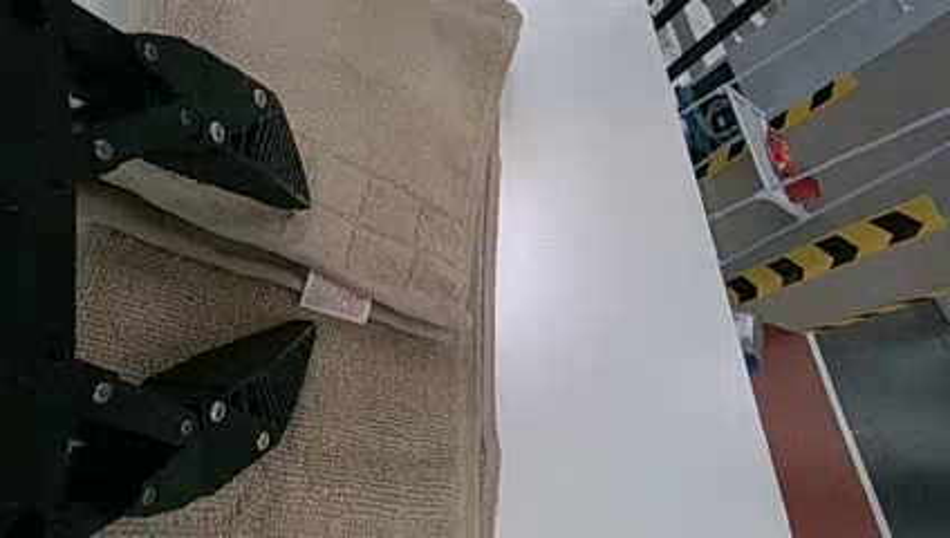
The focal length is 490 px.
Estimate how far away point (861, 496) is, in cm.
223.0
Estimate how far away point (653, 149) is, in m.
0.472
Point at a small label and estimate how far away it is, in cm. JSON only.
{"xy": [337, 301], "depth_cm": 20.8}
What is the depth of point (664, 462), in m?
0.291
